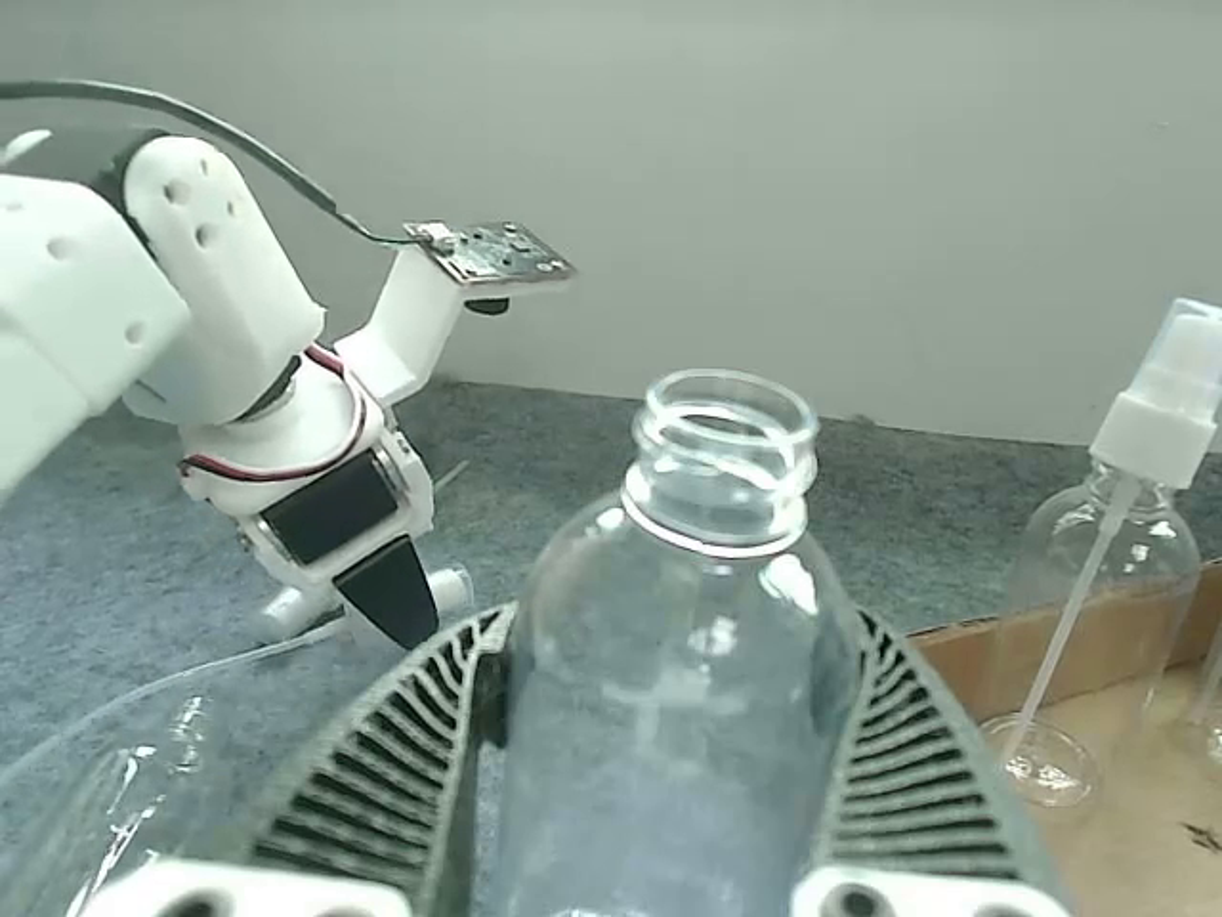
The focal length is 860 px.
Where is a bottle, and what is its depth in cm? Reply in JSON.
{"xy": [684, 658], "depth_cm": 8.8}
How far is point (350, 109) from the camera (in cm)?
46.3
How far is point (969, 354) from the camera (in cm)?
43.4
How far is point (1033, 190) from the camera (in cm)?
38.9
